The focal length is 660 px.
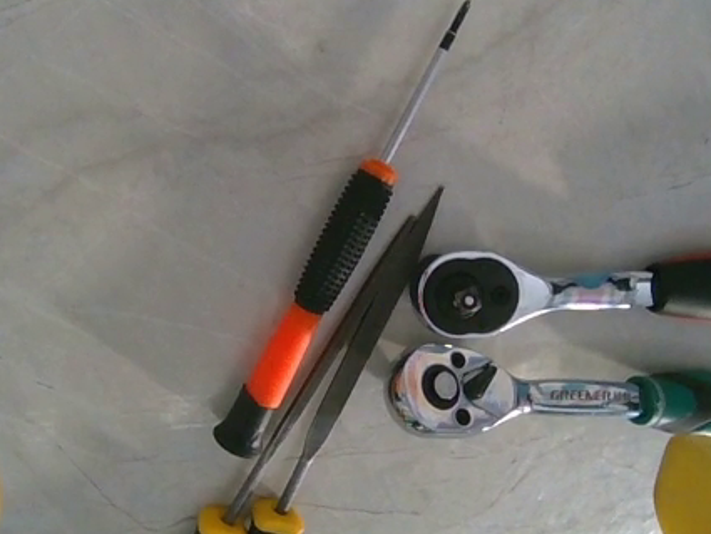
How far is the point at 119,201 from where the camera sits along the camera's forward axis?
0.175 meters

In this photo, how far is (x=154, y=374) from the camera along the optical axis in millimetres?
194

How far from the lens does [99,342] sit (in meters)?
0.187

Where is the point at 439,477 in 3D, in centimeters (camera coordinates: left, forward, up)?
(-2.9, 23.4, -7.3)

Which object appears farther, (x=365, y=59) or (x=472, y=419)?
(x=472, y=419)

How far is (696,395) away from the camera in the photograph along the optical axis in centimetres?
22.8

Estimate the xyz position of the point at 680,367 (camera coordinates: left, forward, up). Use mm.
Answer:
(-117, 244, -36)

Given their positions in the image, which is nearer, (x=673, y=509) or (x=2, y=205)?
(x=673, y=509)

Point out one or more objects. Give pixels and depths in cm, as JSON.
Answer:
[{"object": "red-handled wrench", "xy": [599, 290], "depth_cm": 21.5}]

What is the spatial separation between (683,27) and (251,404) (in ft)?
0.566

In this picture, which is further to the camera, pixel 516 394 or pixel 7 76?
pixel 516 394

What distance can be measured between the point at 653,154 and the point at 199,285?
0.148m

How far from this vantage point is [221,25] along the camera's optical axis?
0.166 metres

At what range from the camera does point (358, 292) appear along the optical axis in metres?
0.202

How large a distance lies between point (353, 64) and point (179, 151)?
5.3 centimetres

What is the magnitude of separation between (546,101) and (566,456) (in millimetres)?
129

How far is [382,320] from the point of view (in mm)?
205

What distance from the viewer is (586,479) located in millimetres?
251
